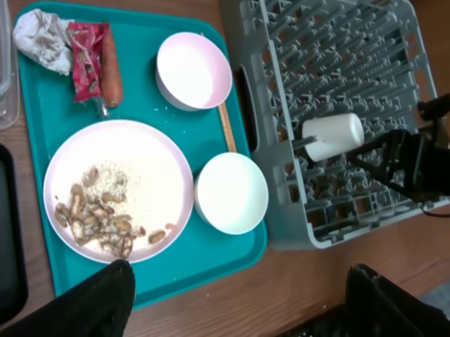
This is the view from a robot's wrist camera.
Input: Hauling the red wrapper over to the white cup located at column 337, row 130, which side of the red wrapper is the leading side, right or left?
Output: Right.
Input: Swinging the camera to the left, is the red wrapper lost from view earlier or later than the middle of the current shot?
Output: Later.
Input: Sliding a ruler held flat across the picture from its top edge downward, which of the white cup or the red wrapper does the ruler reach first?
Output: The red wrapper.
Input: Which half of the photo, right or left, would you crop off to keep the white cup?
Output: Left.
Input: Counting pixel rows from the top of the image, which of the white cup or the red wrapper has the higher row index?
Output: The white cup.
